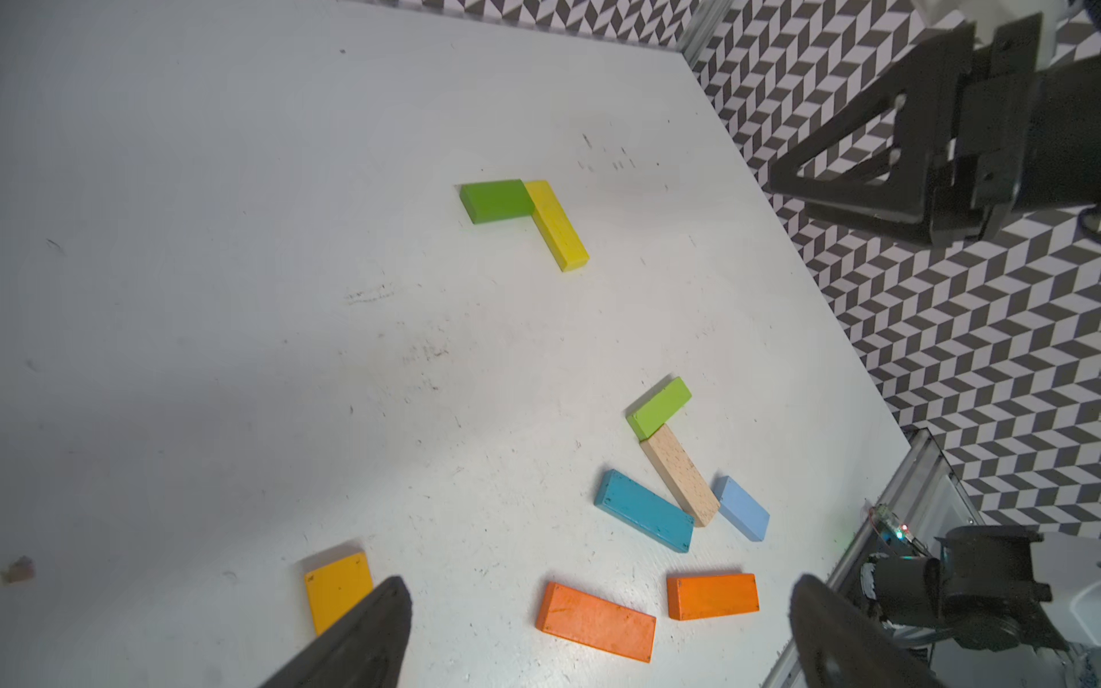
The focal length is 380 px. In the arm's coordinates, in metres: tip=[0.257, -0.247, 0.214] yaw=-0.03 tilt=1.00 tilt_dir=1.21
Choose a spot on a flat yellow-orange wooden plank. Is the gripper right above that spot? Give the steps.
Flat yellow-orange wooden plank: at (334, 586)
Where the gripper would land: (445, 572)
Gap right in the image ≈ -0.062 m
Gap up in the image ≈ -0.006 m
Image right, in the arm's axes = (cos(yaw), sin(yaw)) = (cos(-0.03), sin(-0.03)) = (1.000, -0.030)
Image up, in the arm's axes = (-sin(yaw), cos(yaw)) = (0.030, 1.000)
Move = gap right × image right + gap up × image up = -0.062 × (1.000, -0.030) + (-0.006) × (0.030, 1.000) = (-0.062, -0.004) m
Goal = tip + move = (0.257, -0.247) + (-0.062, -0.004) = (0.195, -0.251) m
Length of the move = √((-0.062)² + (-0.004)²) = 0.062 m
Lined up (within 0.02 m)? 0.062 ≥ 0.02, so no
